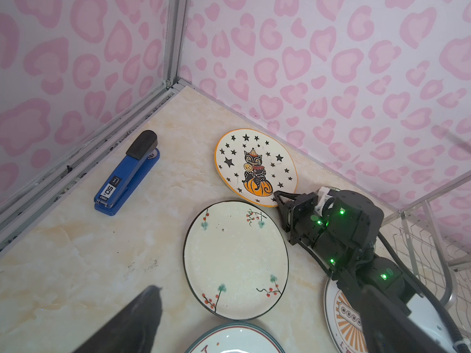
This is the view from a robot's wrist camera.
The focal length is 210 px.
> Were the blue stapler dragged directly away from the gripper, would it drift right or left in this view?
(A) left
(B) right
(A) left
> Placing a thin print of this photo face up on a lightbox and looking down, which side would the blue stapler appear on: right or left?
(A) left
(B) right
(A) left
